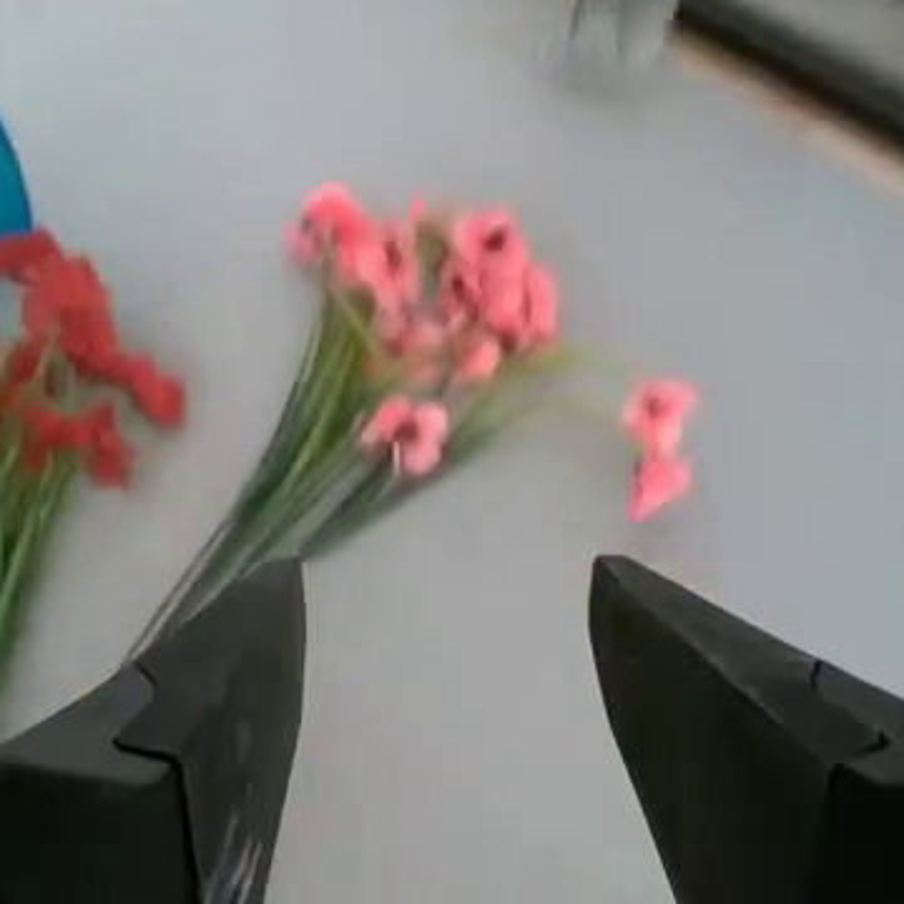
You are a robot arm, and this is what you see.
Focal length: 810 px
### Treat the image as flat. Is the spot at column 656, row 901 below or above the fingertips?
In the image, the spot at column 656, row 901 is below the fingertips.

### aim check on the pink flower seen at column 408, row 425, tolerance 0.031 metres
No

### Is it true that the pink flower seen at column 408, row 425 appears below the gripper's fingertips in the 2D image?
No.

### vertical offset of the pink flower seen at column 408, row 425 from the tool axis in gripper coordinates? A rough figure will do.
The gripper should go 4 centimetres down.

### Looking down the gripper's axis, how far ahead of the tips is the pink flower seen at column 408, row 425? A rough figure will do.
Roughly 21 centimetres ahead of the tips.

